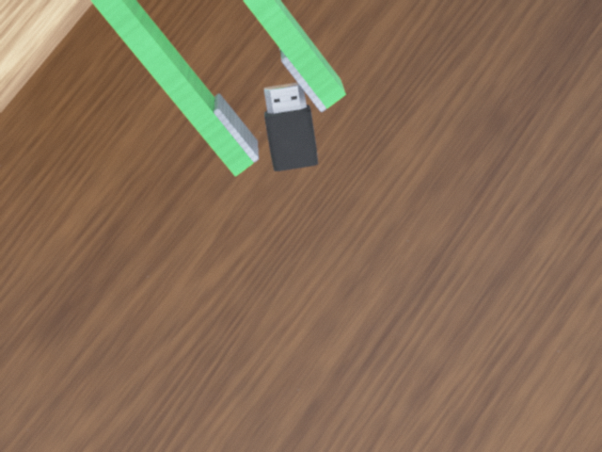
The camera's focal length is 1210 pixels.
the spot at (434, 368) or the plug @ (290, 128) farther away: The spot at (434, 368)
measured depth of the spot at (320, 97): 1.4 feet
the spot at (204, 53) camera depth: 4.7 feet
